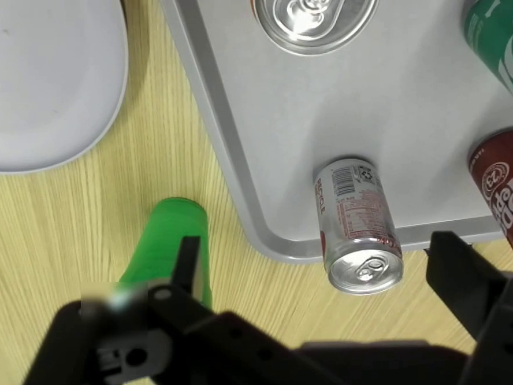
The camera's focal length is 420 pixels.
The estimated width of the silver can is five centimetres.
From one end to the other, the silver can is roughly eleven centimetres.
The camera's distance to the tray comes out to thirty-four centimetres.
